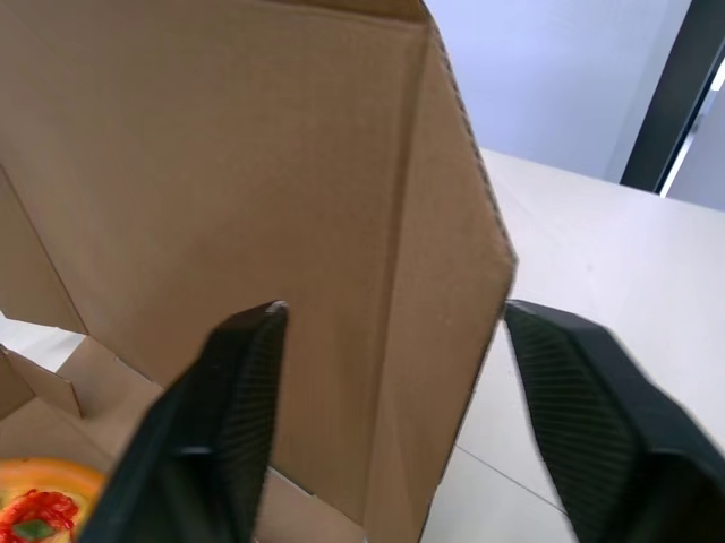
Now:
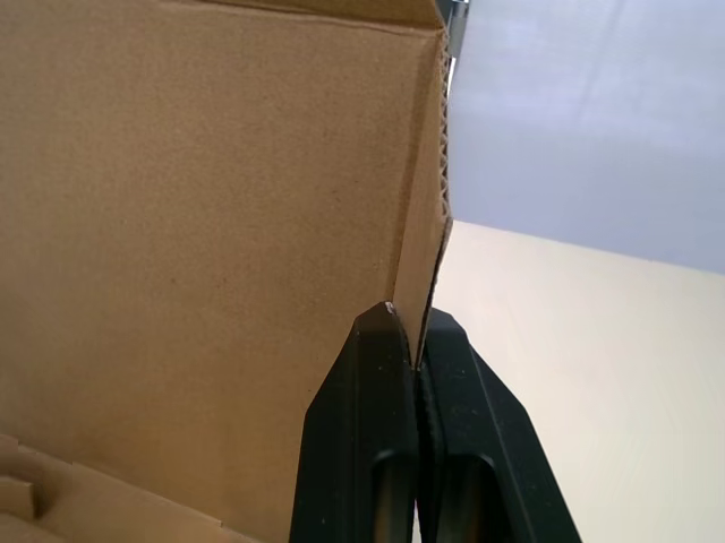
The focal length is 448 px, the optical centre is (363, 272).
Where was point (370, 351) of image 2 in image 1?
on the gripper
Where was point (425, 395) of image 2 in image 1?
on the gripper
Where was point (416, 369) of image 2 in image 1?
on the gripper
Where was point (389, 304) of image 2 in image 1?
on the gripper
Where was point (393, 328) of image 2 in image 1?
on the gripper
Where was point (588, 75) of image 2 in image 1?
out of view
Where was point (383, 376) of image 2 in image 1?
on the gripper
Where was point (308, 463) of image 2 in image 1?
on the gripper
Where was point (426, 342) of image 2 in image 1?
on the gripper
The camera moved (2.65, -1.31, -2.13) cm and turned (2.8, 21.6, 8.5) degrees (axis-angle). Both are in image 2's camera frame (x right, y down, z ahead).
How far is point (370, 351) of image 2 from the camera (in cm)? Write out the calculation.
Match in image 1: it moves with the camera, so can't triangulate
Estimated depth ≈ 7.0 cm
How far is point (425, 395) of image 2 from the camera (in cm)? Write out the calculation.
Match in image 1: it moves with the camera, so can't triangulate
Estimated depth ≈ 6.5 cm
